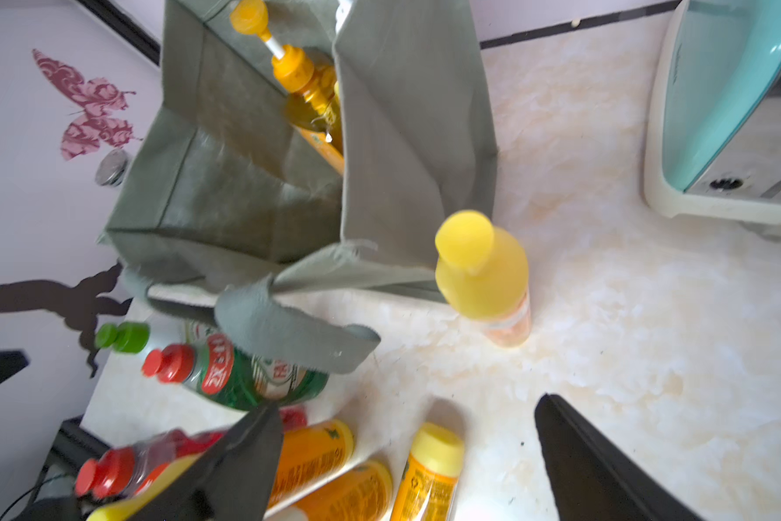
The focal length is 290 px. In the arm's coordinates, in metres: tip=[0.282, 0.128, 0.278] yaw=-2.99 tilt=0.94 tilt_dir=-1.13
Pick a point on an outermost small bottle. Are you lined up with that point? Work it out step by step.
Outermost small bottle: at (482, 264)
Going straight down, the gripper lands at: (498, 398)
Offset right in the image ≈ 0.023 m (as if seen from straight overhead; perspective puts the point's pixel left of the landing spot)
Offset up in the image ≈ 0.057 m
Image right, in the arm's axes = (cos(yaw), sin(yaw)) = (cos(-2.99), sin(-2.99)) = (-0.989, -0.151)
Image up, in the arm's axes = (-sin(yaw), cos(yaw)) = (0.151, -0.989)
Move = offset right × image right + offset up × image up = 0.023 × (-0.989, -0.151) + 0.057 × (0.151, -0.989) = (-0.014, -0.060) m
Goal = tip + move = (0.282, 0.128) + (-0.014, -0.060) = (0.268, 0.068) m
Distance to move = √((-0.014)² + (-0.060)²) = 0.062 m
Lined up (within 0.02 m)? 0.062 ≥ 0.02, so no
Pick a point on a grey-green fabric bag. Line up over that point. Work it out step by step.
Grey-green fabric bag: at (237, 217)
Going straight down, the gripper lands at: (498, 398)
Offset right in the image ≈ -0.225 m
Offset up in the image ≈ 0.157 m
Image right, in the arm's axes = (cos(yaw), sin(yaw)) = (cos(-2.99), sin(-2.99)) = (-0.989, -0.151)
Image up, in the arm's axes = (-sin(yaw), cos(yaw)) = (0.151, -0.989)
Move = offset right × image right + offset up × image up = -0.225 × (-0.989, -0.151) + 0.157 × (0.151, -0.989) = (0.246, -0.121) m
Goal = tip + move = (0.282, 0.128) + (0.246, -0.121) = (0.528, 0.007) m
Distance to move = √(0.246² + (-0.121)²) = 0.274 m
Lined up before the move (within 0.02 m)? 0.274 ≥ 0.02, so no
